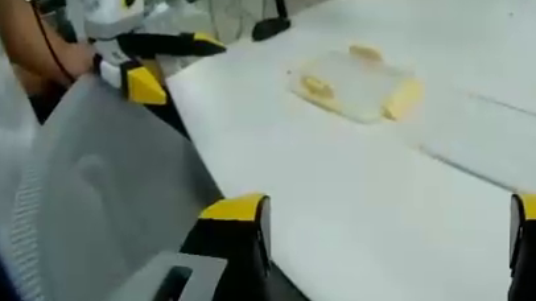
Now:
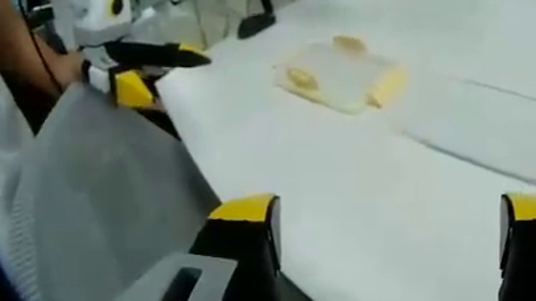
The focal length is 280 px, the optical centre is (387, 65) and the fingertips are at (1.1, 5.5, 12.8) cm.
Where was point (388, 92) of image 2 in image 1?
[402, 105]
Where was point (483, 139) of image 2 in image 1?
[497, 155]
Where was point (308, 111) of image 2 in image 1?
[321, 119]
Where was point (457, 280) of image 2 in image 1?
[463, 291]
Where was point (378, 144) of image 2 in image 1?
[391, 156]
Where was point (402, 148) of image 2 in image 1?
[414, 162]
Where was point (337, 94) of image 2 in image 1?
[352, 103]
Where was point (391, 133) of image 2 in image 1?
[404, 146]
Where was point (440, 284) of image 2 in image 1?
[445, 295]
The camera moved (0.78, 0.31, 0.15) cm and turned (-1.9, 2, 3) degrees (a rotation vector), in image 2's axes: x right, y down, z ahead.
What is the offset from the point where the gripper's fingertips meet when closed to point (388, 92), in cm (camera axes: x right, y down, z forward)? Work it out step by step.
Match in image 1: (402, 105)
Lens distortion: small
Corrected for the turn = (402, 105) rotated by (1.9, -2, -3) degrees = (394, 95)
Parallax in x = 394 - 388 = 6 px, too small to triangulate
Estimated depth ≈ 33.4 cm
Right of the camera = (x - centre x) × depth / focal length = (388 - 387) × 33.4 / 280 = 0.1 cm
Down from the camera = (y - centre y) × depth / focal length = (92 - 65) × 33.4 / 280 = 3.2 cm
Offset = (right, down, depth) - fingertips = (0.1, 3.2, 33.4) - (1.1, 5.5, 12.8) = (-1.0, -2.3, 20.6) cm
If I closed now, would that point be between the fingertips? no
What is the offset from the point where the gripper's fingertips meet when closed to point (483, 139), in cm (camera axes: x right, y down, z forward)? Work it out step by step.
Match in image 1: (497, 155)
Lens distortion: too large to triangulate
Estimated depth ≈ 25.2 cm
Right of the camera ≈ 9.3 cm
Down from the camera ≈ 7.1 cm
Offset = (right, down, depth) - fingertips = (9.3, 7.1, 25.2) - (1.1, 5.5, 12.8) = (8.2, 1.6, 12.4) cm
If I closed now, would that point be between the fingertips? no
